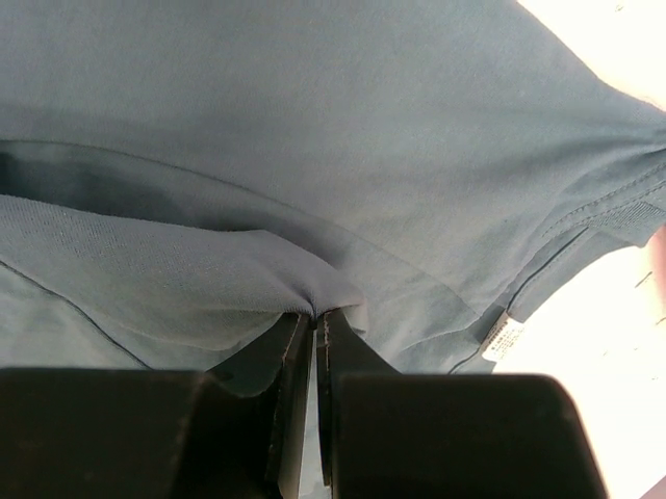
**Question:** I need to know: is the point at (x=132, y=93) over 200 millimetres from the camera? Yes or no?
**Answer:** No.

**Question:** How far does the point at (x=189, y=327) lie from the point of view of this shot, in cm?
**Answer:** 14.7 centimetres.

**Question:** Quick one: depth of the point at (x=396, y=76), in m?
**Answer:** 0.134 metres.

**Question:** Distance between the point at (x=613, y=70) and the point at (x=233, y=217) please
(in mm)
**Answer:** 162 millimetres.

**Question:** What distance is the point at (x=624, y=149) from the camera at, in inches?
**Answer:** 6.2 inches.

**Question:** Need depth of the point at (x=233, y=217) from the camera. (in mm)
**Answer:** 146 millimetres.

